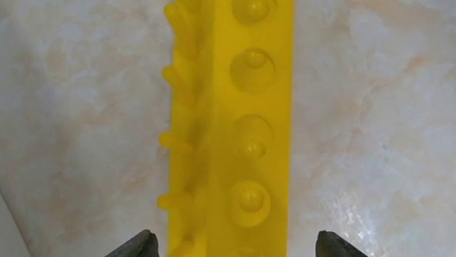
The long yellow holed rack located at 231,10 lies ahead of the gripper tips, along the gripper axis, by 10.9 centimetres.
